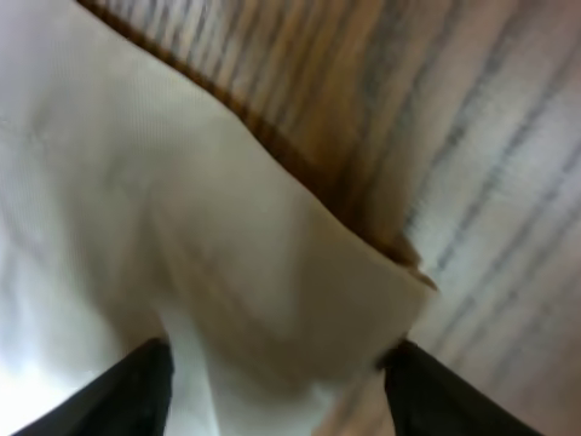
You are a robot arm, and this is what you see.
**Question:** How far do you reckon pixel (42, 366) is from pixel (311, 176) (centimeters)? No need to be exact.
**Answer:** 8

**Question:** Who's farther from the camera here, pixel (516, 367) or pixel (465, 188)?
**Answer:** pixel (516, 367)

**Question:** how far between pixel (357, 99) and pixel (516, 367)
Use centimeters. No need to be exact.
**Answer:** 8

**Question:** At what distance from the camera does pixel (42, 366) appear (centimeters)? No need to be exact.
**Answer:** 9

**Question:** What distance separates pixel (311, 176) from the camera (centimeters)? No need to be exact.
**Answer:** 8

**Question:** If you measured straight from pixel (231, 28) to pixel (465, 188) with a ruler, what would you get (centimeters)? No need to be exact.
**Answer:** 5

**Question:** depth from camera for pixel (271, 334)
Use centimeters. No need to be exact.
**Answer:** 9

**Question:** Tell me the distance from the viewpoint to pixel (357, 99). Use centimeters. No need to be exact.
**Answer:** 7

